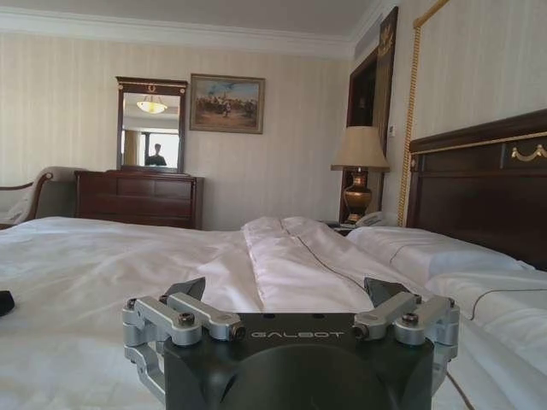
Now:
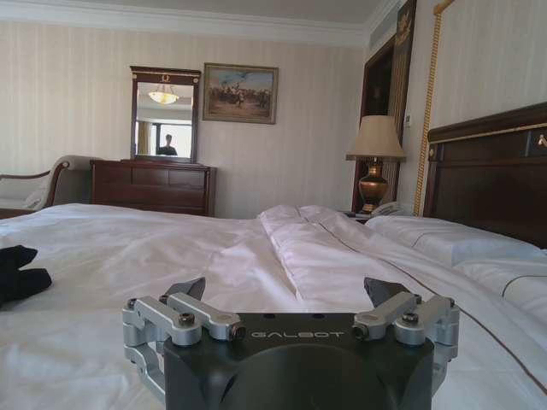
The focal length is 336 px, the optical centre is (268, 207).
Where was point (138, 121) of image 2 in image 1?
[126, 131]
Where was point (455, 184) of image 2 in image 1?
[437, 194]
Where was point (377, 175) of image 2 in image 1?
[361, 185]
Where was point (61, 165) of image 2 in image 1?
[45, 176]
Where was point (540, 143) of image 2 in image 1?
[513, 155]
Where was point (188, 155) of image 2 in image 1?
[175, 165]
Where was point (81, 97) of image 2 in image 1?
[66, 108]
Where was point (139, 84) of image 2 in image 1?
[125, 94]
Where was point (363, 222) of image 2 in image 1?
[345, 234]
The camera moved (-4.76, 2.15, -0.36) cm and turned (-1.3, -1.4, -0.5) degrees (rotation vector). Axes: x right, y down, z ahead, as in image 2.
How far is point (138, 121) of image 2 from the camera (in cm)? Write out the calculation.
In image 1: (126, 131)
Lens distortion: small
With the camera's turn undone = (126, 131) rotated by (1.3, 1.4, 0.5) degrees = (136, 123)
Shift in x = 136 - 138 = -2 px, too small to triangulate
Estimated depth ≈ 354.5 cm
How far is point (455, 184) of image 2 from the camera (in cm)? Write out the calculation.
In image 1: (437, 194)
Lens distortion: small
With the camera's turn undone = (437, 194) rotated by (1.3, 1.4, 0.5) degrees = (448, 188)
Shift in x = 448 - 455 = -7 px, too small to triangulate
Estimated depth ≈ 172.9 cm
